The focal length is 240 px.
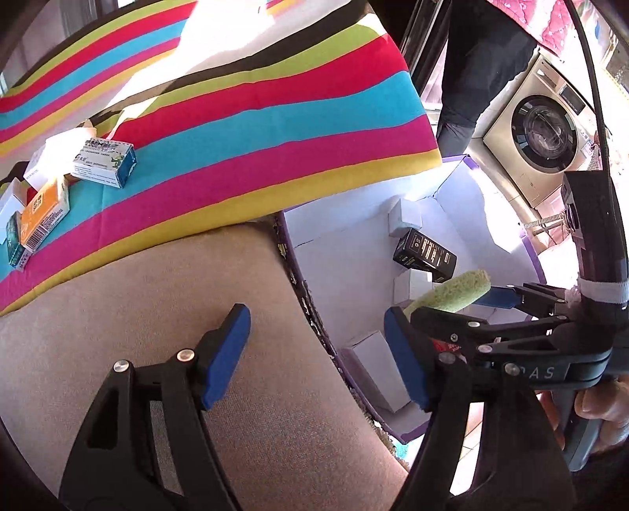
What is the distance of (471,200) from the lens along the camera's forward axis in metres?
0.32

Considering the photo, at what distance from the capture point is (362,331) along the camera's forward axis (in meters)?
0.28

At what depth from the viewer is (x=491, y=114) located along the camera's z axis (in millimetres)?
1092

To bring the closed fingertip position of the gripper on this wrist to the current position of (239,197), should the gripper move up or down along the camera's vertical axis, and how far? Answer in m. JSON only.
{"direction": "up", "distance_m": 0.070}

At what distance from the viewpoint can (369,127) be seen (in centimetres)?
22.7

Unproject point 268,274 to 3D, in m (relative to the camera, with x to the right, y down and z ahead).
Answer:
(-0.034, 0.021, 0.168)

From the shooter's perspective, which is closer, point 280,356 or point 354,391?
point 280,356

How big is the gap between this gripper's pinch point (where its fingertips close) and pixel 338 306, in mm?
170

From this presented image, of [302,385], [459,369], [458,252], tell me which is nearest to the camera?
[459,369]

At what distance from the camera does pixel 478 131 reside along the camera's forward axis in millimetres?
1237

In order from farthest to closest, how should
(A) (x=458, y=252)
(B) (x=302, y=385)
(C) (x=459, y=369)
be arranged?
(A) (x=458, y=252)
(B) (x=302, y=385)
(C) (x=459, y=369)

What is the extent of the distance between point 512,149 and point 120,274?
1.81m

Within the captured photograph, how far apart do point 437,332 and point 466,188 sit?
29.1 cm

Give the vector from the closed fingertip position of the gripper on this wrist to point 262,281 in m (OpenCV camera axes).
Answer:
(-0.037, -0.010, 0.028)

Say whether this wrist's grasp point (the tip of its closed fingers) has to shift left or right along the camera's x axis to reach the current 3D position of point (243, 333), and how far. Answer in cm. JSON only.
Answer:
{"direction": "left", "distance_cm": 3.6}

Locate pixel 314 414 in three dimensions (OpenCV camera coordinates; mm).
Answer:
(-1, 89, 105)

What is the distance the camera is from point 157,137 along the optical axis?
0.19 meters

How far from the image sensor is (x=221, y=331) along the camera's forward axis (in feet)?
0.30

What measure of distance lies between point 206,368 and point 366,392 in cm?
19.3

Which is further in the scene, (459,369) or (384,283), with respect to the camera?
(384,283)

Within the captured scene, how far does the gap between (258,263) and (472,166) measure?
0.33m

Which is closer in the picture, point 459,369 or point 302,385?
point 459,369

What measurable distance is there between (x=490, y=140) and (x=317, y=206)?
1.69m

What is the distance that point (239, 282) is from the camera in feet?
0.49

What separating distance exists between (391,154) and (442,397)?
21.1 centimetres

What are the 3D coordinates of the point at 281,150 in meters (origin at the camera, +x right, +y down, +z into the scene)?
(-0.031, -0.081, 0.195)

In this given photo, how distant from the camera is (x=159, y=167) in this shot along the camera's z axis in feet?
0.57
